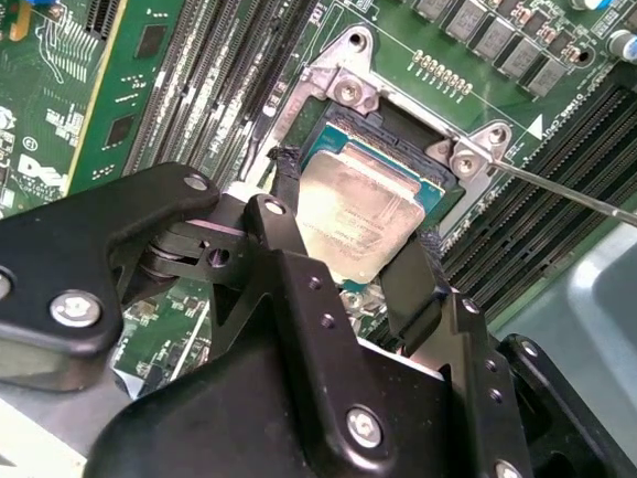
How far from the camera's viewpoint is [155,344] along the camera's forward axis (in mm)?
208

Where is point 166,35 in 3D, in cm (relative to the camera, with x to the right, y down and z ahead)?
(-4.4, -5.9, 12.7)

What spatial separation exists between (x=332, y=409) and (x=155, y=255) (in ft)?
0.187

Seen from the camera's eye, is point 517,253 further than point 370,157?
Yes

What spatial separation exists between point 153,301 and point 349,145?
0.115m

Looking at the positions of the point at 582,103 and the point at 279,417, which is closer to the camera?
the point at 279,417

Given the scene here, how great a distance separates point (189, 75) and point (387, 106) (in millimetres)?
64

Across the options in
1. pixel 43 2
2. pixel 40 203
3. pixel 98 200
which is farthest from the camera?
pixel 40 203

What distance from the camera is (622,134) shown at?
143 mm

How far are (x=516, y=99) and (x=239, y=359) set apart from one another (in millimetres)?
122

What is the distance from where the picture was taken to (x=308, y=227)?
14.8cm

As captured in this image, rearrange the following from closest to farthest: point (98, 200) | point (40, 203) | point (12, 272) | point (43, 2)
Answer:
point (12, 272), point (98, 200), point (43, 2), point (40, 203)

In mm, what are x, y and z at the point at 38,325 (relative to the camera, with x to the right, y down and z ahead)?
(-36, 11, 56)

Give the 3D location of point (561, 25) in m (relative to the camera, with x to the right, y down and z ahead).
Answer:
(0.071, -0.062, 0.128)

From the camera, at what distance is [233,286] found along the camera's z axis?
0.359ft

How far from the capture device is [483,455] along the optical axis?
0.068 metres

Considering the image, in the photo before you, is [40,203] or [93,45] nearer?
[93,45]

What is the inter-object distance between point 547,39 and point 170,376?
213 millimetres

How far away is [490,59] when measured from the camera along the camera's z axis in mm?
130

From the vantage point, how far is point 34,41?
0.137m

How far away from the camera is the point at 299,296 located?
0.260 ft

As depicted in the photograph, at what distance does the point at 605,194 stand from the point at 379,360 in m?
0.121

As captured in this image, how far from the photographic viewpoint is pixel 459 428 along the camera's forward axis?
0.076 meters
